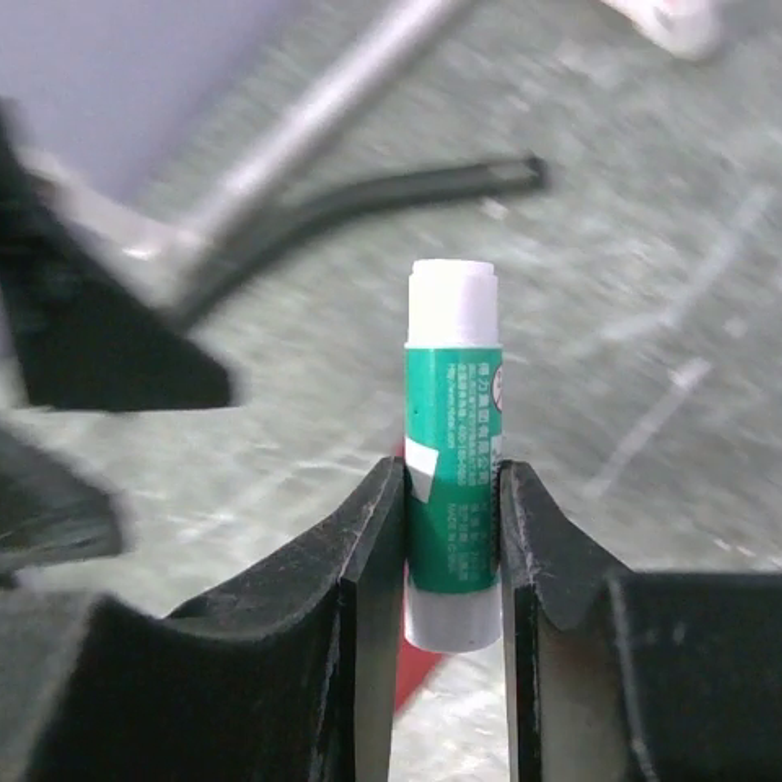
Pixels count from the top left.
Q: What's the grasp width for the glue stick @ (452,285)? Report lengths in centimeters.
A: 1.8
